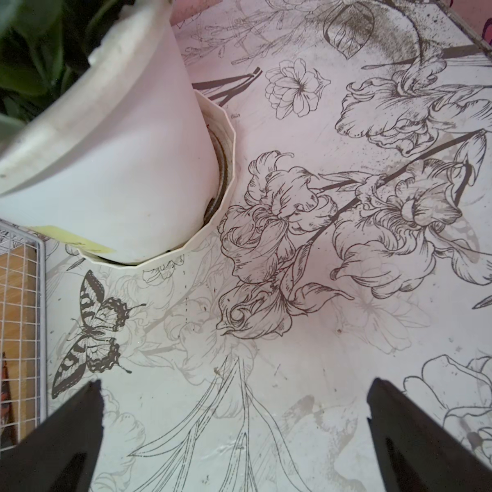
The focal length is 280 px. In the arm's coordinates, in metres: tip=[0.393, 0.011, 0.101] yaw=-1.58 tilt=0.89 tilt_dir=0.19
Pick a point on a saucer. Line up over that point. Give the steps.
Saucer: pixel (226, 140)
Going straight down, the gripper lands at: (269, 385)
Gap right in the image ~ -0.029 m
Gap up in the image ~ 0.177 m
Image right, in the arm's axes = (cos(yaw), sin(yaw)) = (cos(-1.58), sin(-1.58)) = (-0.009, -1.000)
Image up, in the arm's axes = (-sin(yaw), cos(yaw)) = (1.000, -0.009)
Move = gap right * image right + gap up * image up = -0.029 * (-0.009, -1.000) + 0.177 * (1.000, -0.009) = (0.177, 0.027) m
Goal = tip + move = (0.393, 0.011) + (0.177, 0.027) = (0.570, 0.038) m
Length of the move = sqrt(0.177**2 + 0.027**2) = 0.179 m
Lined up before moving (within 0.02 m)? 0.179 >= 0.02, so no
